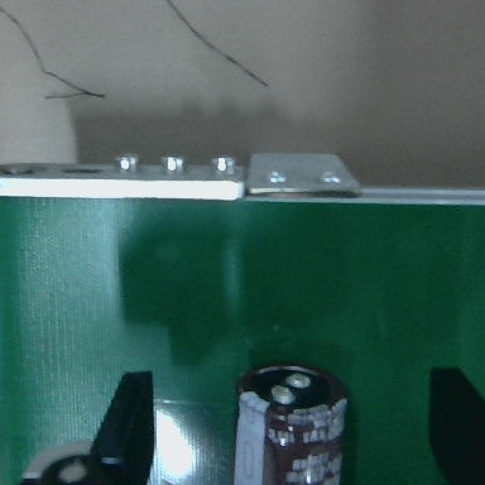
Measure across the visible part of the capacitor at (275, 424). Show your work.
True span ~ 3.0 cm
Edges: (237, 423), (342, 428)
Span in pixels = sqrt((342 - 237)**2 + (428 - 423)**2) = 105 px
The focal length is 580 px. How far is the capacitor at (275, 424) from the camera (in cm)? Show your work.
Depth = focal length * true span / span in pixels = 580 * 3.0 / 105 = 16.6 cm
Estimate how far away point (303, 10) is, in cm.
22.5
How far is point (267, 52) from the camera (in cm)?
22.8
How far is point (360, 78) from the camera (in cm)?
22.8
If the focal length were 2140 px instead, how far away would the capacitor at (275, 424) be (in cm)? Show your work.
Depth = focal length * true span / span in pixels = 2140 * 3.0 / 105 = 61.1 cm
